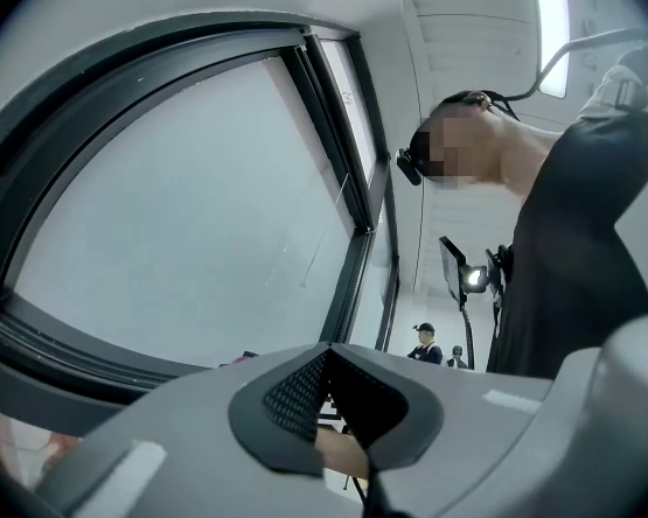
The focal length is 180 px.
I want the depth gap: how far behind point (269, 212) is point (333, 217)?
296 mm
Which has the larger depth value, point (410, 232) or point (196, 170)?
point (410, 232)
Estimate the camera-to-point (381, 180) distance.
1200 mm
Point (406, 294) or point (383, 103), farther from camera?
point (406, 294)
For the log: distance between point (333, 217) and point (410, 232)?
1897 mm
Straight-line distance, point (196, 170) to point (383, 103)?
1559 mm
